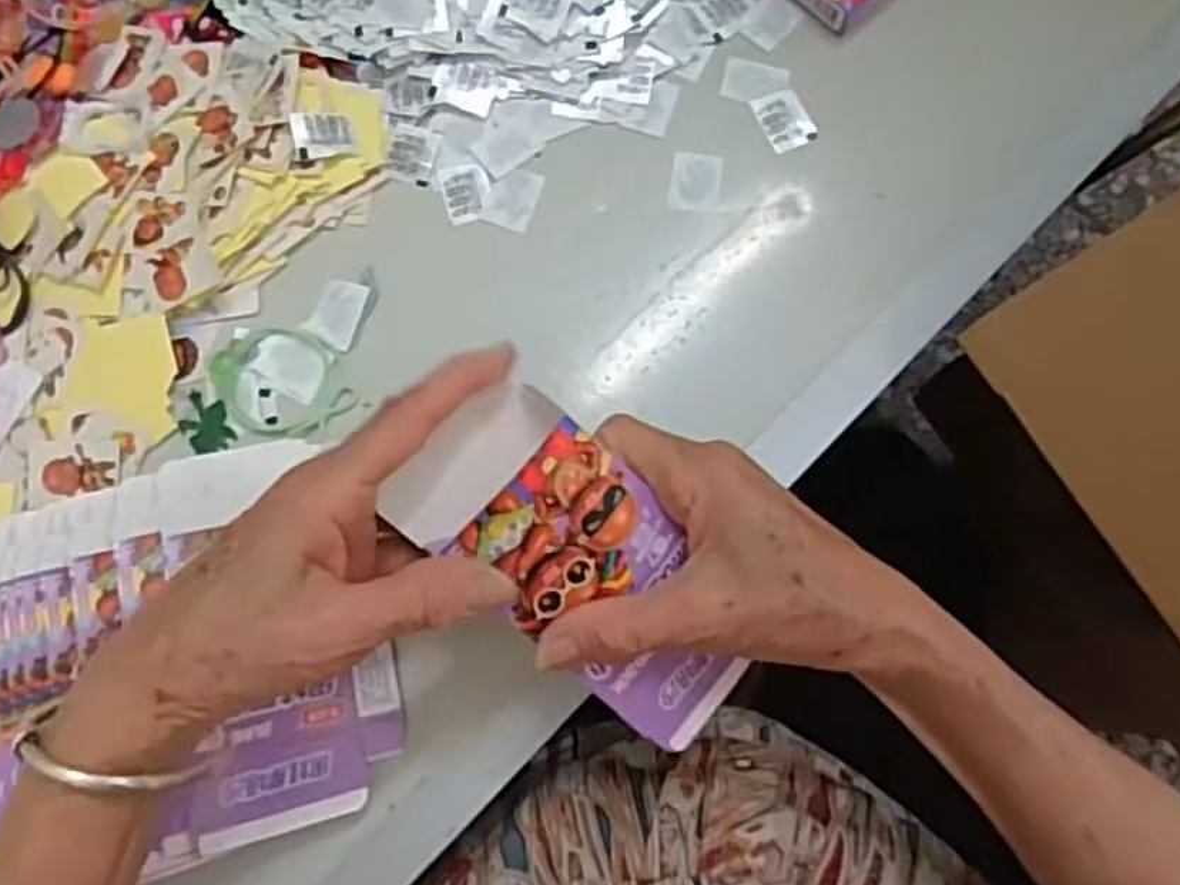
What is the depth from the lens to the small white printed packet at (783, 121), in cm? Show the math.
Edge pixels: (767, 94), (800, 148)
Physical span across the line of sight ≈ 3.2 cm
Span in pixels = √((800 − 767)² + (148 − 94)²) = 63 px
Focal length ≈ 920 px
Depth = focal length × physical span ÷ span in pixels = 920 × 3.2 ÷ 63 = 46.7 cm
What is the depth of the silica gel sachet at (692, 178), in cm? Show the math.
Edge pixels: (695, 152), (695, 211)
Physical span across the line of sight ≈ 2.9 cm
Span in pixels = 211 − 152 = 59 px
Depth = focal length × physical span ÷ span in pixels = 920 × 2.9 ÷ 59 = 45.2 cm
